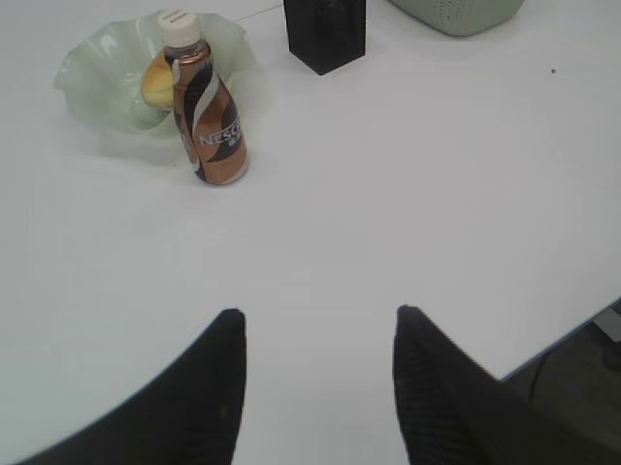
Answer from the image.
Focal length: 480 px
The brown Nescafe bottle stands 16.5 cm high.
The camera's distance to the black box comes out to 55.5 cm.
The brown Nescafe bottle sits 41.2 cm from the camera.
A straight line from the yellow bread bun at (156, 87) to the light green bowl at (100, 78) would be 10.9 cm long.
